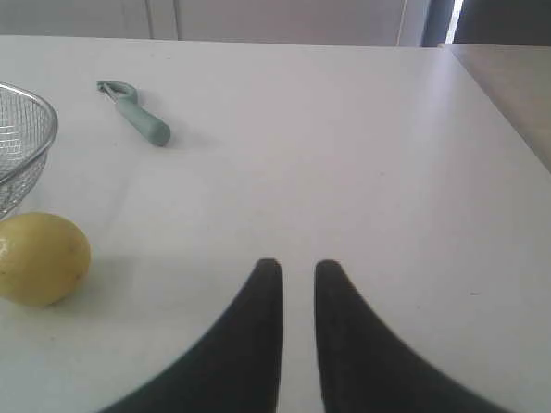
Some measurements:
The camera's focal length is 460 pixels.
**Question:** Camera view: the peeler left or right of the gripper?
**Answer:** left

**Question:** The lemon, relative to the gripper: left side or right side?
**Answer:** left

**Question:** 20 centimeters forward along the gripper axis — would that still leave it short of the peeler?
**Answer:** yes

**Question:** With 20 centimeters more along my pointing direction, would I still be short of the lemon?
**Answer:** no

